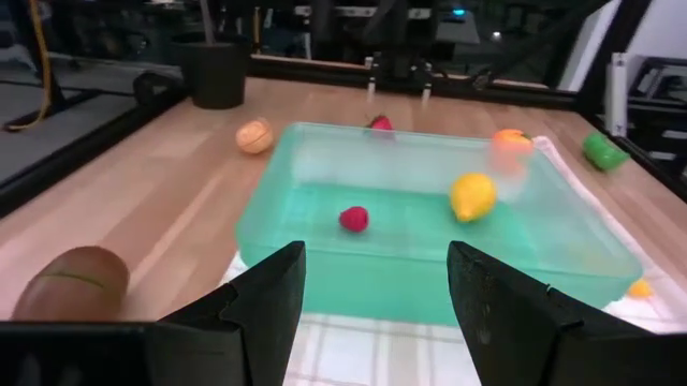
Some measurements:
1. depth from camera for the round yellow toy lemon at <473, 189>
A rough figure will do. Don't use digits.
thirty-three centimetres
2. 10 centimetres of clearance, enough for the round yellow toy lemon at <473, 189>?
yep
